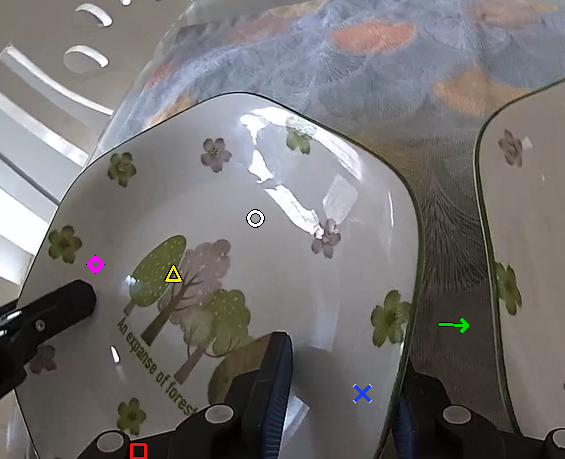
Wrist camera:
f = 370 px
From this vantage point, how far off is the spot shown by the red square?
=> 0.067 metres
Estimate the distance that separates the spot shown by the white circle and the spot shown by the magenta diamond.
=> 0.092 metres
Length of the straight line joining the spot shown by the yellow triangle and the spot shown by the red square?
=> 0.101 metres
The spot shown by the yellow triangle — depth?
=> 0.163 metres
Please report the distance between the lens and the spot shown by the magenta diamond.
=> 0.174 metres
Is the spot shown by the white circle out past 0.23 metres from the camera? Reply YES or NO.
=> NO
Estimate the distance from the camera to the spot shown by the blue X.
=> 0.092 metres
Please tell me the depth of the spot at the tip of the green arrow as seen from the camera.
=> 0.116 metres
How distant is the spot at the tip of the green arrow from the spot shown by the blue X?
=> 0.051 metres
